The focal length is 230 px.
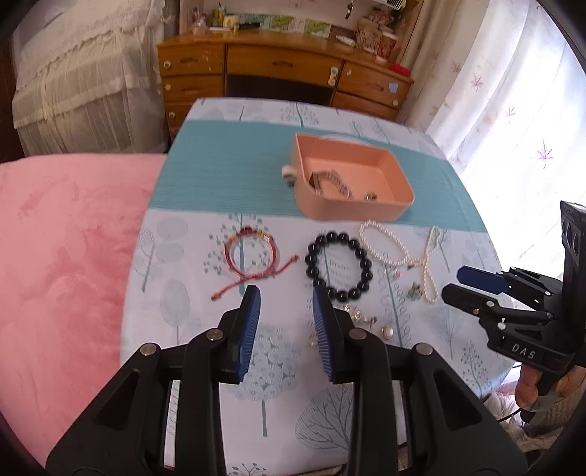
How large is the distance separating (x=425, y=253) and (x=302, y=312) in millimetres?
217

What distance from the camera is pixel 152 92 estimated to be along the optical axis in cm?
83.7

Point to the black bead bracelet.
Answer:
(338, 263)

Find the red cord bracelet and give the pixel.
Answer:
[251,252]

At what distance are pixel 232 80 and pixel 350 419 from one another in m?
1.158

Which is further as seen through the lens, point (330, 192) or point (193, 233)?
point (330, 192)

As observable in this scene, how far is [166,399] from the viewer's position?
53mm

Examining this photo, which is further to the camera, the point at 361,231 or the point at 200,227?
the point at 361,231

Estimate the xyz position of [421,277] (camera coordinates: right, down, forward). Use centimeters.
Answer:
(19.6, 6.9, 28.1)

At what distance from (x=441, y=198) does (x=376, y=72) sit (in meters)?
0.723

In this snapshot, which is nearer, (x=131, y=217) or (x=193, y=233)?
(x=193, y=233)

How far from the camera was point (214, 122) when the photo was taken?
39.9cm

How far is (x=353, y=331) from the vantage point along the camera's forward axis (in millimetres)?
78

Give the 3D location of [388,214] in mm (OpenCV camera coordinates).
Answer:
(149, -22, 306)

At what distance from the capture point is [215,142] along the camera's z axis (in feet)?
1.201

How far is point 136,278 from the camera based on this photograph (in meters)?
0.221

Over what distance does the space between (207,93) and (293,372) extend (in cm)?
111.9

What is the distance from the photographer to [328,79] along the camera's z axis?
0.817 m

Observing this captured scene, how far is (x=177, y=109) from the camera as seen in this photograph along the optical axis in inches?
37.02
